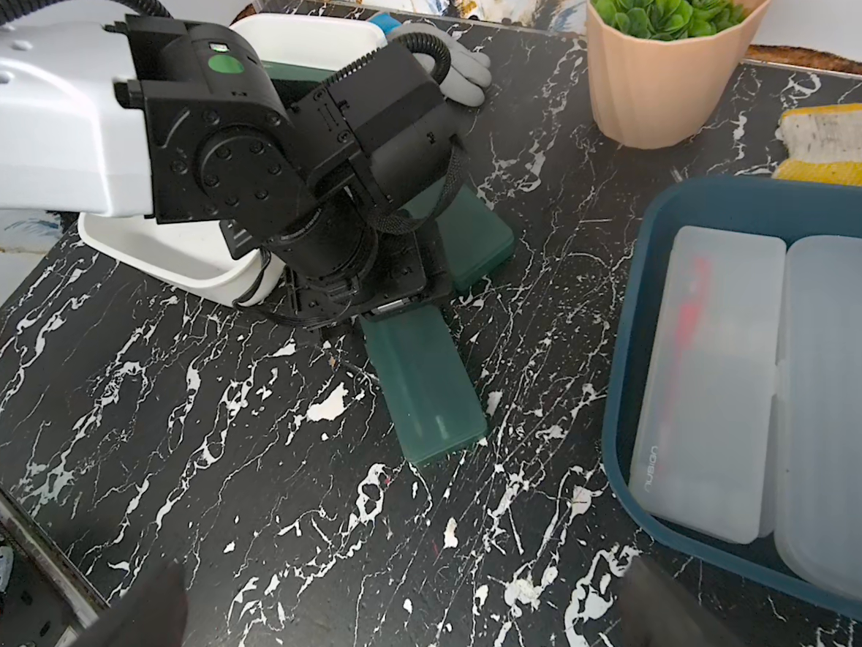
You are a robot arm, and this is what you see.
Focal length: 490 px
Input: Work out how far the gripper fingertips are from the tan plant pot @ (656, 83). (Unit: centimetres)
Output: About 43.3 centimetres.
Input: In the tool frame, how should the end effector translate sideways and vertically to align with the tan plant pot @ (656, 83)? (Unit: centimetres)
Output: 20.4 centimetres to the right, then 5.9 centimetres up.
